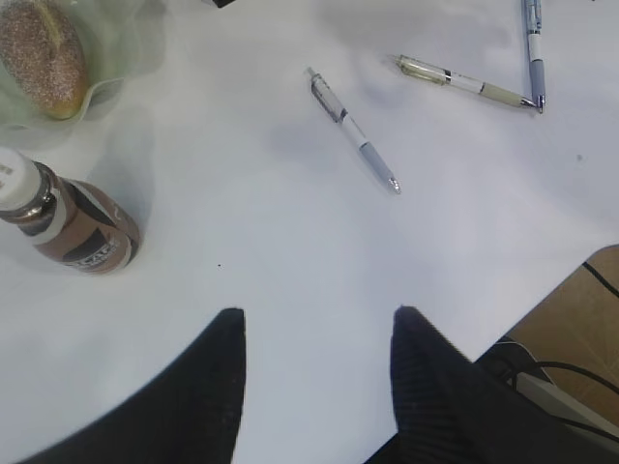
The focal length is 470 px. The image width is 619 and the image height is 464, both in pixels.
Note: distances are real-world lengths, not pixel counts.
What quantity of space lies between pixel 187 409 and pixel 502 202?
0.413 metres

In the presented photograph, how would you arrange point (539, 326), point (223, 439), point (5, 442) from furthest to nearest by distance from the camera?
point (539, 326)
point (5, 442)
point (223, 439)

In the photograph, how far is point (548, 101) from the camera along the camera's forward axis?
47.0 centimetres

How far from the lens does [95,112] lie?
437mm

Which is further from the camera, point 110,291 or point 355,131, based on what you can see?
point 355,131

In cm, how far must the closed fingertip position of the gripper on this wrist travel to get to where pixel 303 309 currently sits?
28.1

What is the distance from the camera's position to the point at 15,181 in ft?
0.814

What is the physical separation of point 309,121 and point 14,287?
0.286m

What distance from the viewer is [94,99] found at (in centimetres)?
44.1

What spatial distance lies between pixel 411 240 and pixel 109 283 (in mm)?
258

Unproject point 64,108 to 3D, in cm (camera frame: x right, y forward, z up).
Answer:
(-20.7, 40.6, 9.0)

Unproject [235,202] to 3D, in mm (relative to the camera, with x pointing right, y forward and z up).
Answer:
(-66, 421, 12)

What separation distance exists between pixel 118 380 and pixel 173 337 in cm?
5.1

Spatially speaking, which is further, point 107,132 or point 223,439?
point 107,132

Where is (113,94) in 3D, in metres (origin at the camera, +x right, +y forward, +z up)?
(-0.181, 0.443, 0.112)

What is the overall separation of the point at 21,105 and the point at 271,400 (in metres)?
0.329

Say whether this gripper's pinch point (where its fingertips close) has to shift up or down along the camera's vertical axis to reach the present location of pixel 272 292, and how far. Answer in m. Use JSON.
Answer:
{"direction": "down", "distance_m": 0.033}

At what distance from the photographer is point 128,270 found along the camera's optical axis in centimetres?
39.8

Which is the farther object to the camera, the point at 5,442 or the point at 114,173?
the point at 114,173

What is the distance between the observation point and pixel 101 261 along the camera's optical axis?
1.147 ft

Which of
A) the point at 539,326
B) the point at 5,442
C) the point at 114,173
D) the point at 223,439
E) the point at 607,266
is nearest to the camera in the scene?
the point at 223,439

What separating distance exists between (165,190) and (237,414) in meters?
0.337

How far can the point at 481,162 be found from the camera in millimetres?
447

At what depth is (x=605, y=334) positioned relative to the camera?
1.106m

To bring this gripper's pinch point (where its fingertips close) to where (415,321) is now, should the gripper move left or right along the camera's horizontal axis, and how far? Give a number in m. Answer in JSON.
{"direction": "right", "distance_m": 0.022}

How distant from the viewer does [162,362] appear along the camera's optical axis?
14.96 inches

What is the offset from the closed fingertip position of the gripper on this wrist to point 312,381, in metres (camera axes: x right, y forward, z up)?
(0.000, 0.262, -0.101)
